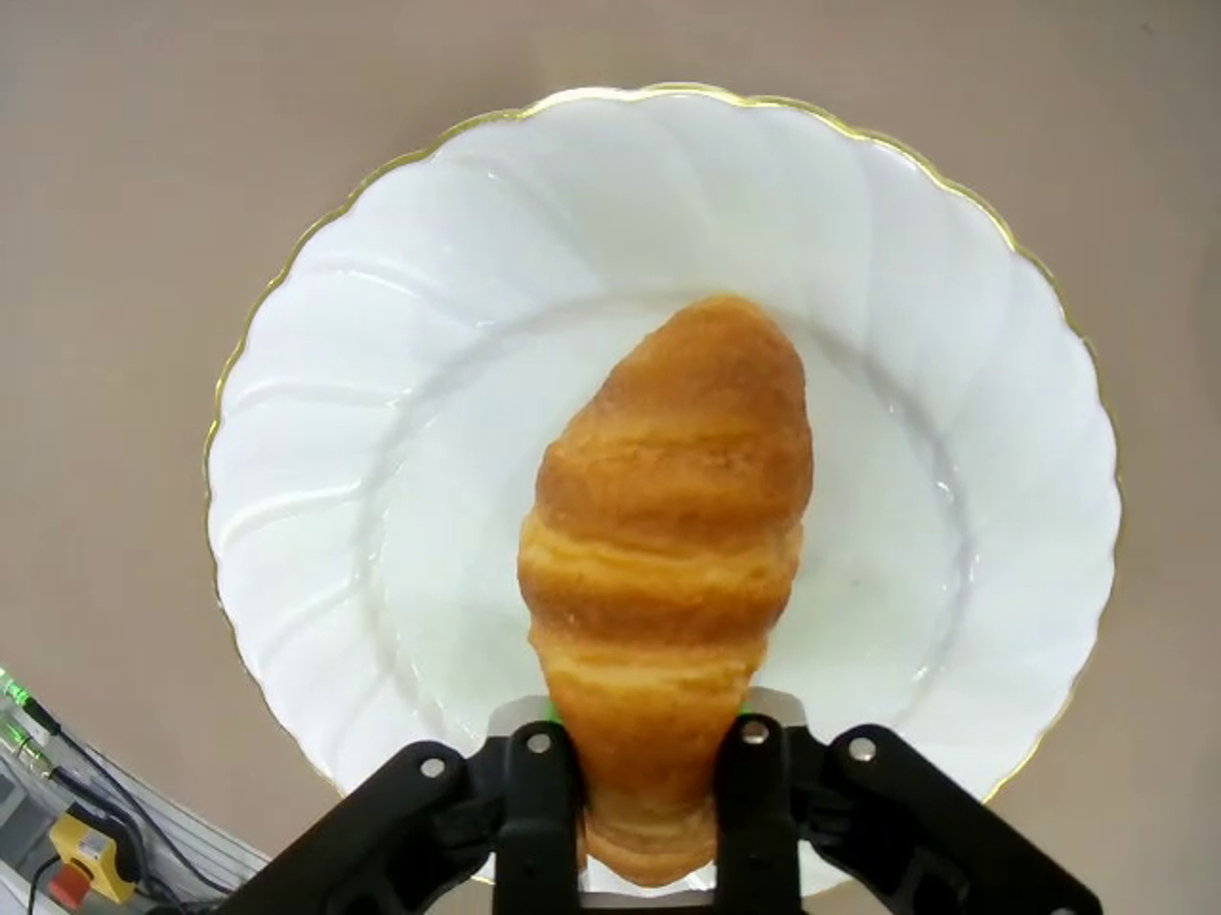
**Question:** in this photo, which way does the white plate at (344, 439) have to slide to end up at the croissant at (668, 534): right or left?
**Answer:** right

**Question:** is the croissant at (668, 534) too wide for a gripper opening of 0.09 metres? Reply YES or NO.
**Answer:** NO

